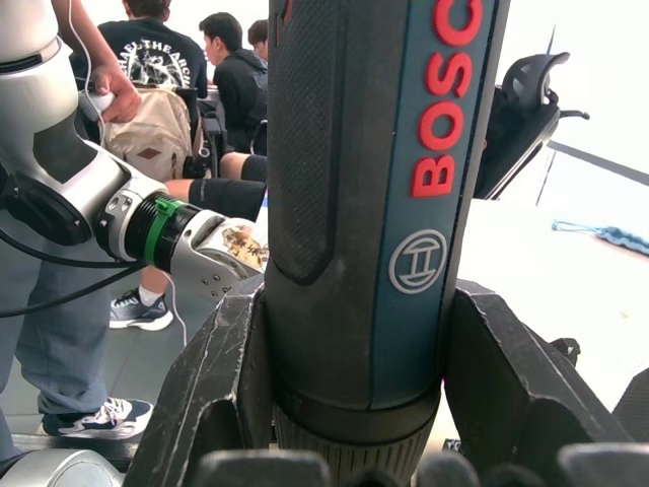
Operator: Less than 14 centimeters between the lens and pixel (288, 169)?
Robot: yes
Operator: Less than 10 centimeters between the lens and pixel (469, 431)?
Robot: yes
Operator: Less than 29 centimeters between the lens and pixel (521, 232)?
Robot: no
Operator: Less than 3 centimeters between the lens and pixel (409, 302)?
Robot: no
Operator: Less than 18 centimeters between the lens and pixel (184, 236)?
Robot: no
